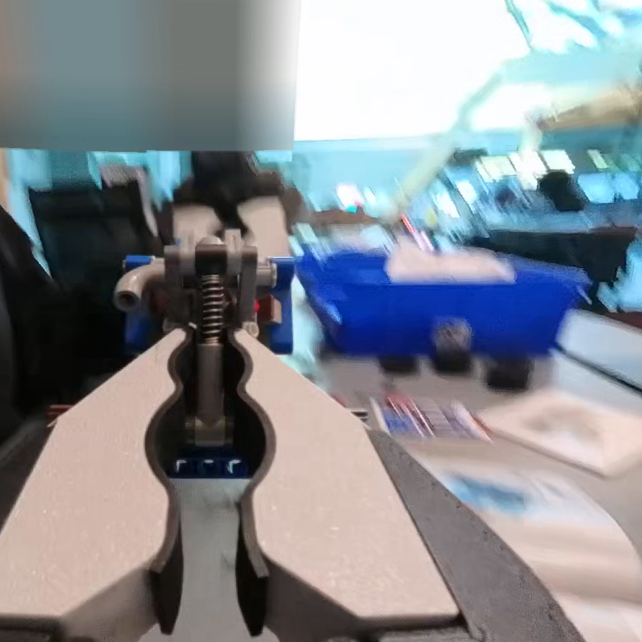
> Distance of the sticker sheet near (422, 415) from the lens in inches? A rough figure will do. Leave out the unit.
19
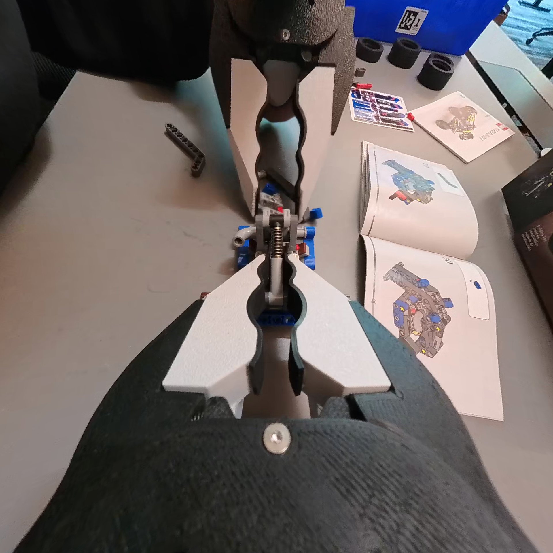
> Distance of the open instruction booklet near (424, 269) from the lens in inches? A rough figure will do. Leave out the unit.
7
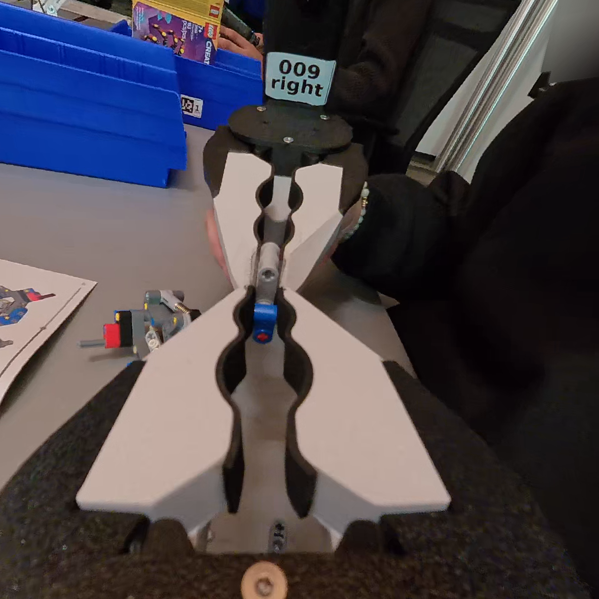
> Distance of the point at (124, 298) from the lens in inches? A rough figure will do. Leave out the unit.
11
